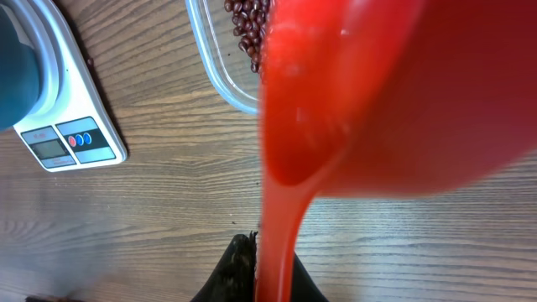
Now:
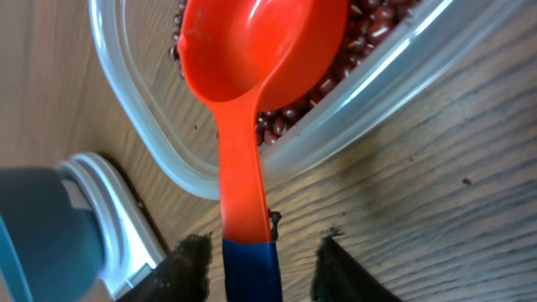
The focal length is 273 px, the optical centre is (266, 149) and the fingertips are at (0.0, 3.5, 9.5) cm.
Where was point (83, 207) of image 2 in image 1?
[27, 42]
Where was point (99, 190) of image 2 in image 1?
[45, 31]
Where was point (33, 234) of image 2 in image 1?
out of view
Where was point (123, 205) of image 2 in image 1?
[73, 56]
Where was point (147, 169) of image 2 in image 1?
[109, 33]
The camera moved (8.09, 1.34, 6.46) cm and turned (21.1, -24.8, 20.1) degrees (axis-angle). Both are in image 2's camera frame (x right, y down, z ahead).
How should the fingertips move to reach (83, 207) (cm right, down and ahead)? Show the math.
In image 1: (27, 42)
Lens distortion: small
With the camera's turn undone = (27, 42) rotated by (-21.1, 24.8, -20.1) degrees = (187, 207)
Shift in x = 187 - 83 = 104 px
Pixels from centre = 187 - 266 = -79 px
Depth = (focal length · move right - pixels from centre · move ahead) / shift = (273 · 8.09 - (-79) · 6.46) / 104 = (2208.57 - (-510.34)) / 104 = 2718.91 / 104 = 26.1 cm
Right of the camera = (x - centre x) · depth / focal length = (83 - 266) · 26.1 / 273 = -17.5 cm
Down from the camera = (y - centre y) · depth / focal length = (207 - 149) · 26.1 / 273 = 5.5 cm
Offset = (right, down, depth) - fingertips = (-17.5, 5.5, 26.1) - (0.0, 3.5, 9.5) = (-17.5, 2.0, 16.6) cm
Between the fingers? no
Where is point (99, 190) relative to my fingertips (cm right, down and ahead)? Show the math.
In image 1: (45, 31)
Lens distortion: small
With the camera's turn undone = (45, 31) rotated by (-21.1, 24.8, -20.1) degrees = (196, 194)
Shift in x = 196 - 99 = 97 px
Pixels from centre = 196 - 266 = -70 px
Depth = (focal length · move right - pixels from centre · move ahead) / shift = (273 · 8.09 - (-70) · 6.46) / 97 = (2208.57 - (-452.2)) / 97 = 2660.77 / 97 = 27.4 cm
Right of the camera ≈ -16.9 cm
Down from the camera ≈ 4.2 cm
Offset = (right, down, depth) - fingertips = (-16.9, 4.2, 27.4) - (0.0, 3.5, 9.5) = (-16.9, 0.7, 17.9) cm
Between the fingers? no
